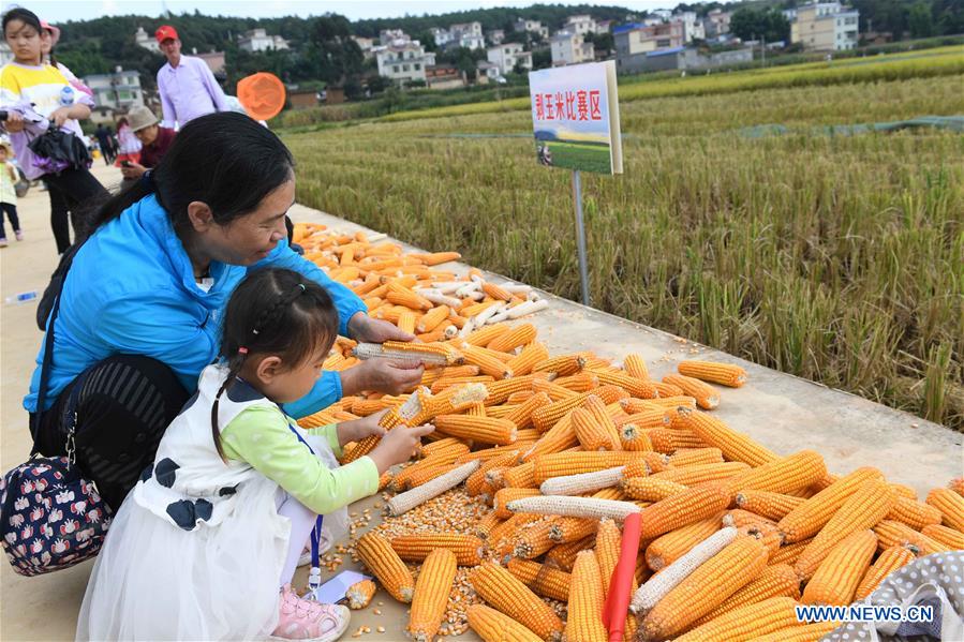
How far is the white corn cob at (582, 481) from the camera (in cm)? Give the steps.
Opposite edges: (539, 490), (625, 476)
Real size ≈ 28.7 cm
Apparent size = sqrt((625 - 539)^2 + (490 - 476)^2) = 87 px
Focal length ≈ 730 px
Distance = focal length * real size / apparent size = 730 * 28.7 / 87 = 240.8 cm
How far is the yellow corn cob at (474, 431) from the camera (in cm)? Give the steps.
Opposite edges: (431, 422), (517, 435)
Real size ≈ 35.9 cm
Apparent size = sqrt((517 - 431)^2 + (435 - 422)^2) = 87 px
Distance = focal length * real size / apparent size = 730 * 35.9 / 87 = 301.2 cm
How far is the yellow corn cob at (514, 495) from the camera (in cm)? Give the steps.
Opposite edges: (498, 517), (536, 488)
Real size ≈ 16.4 cm
Apparent size = sqrt((536 - 498)^2 + (517 - 488)^2) = 48 px
Distance = focal length * real size / apparent size = 730 * 16.4 / 48 = 249.4 cm
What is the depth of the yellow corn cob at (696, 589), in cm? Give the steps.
Opposite edges: (640, 639), (765, 543)
Real size ≈ 41.9 cm
Apparent size = sqrt((765 - 640)^2 + (639 - 543)^2) = 158 px
Distance = focal length * real size / apparent size = 730 * 41.9 / 158 = 193.6 cm
